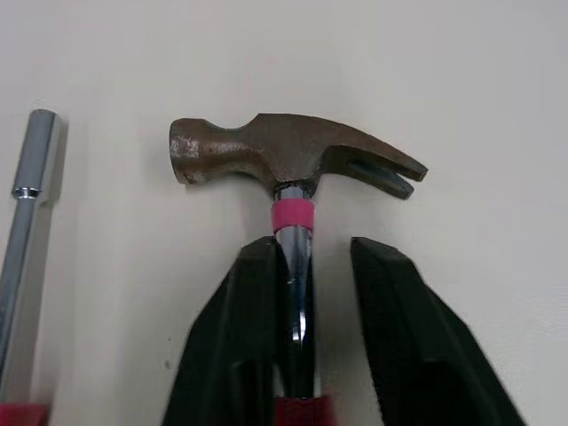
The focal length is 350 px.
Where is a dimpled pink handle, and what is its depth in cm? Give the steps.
Position in the image: (290, 212)
Opposite edges: (272, 216), (313, 216)
Size in pixels = 313 − 272 = 41 px
Real size ≈ 1.2 cm
Depth = focal length × real size ÷ size in pixels = 350 × 1.2 ÷ 41 = 10.2 cm
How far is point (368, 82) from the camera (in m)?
0.132
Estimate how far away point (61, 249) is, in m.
0.104
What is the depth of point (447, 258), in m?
0.102
